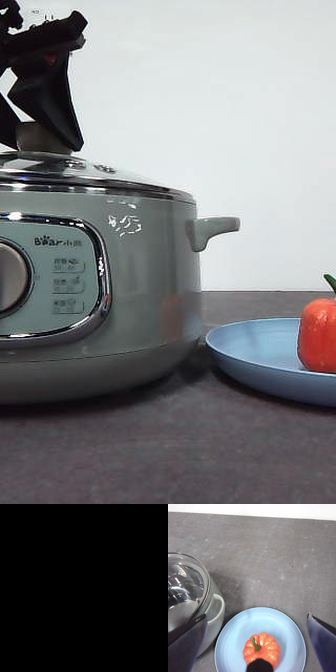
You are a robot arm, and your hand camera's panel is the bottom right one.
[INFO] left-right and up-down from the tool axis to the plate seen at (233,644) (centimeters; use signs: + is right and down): [-5.7, +19.4]
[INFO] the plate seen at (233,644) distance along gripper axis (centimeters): 19.2
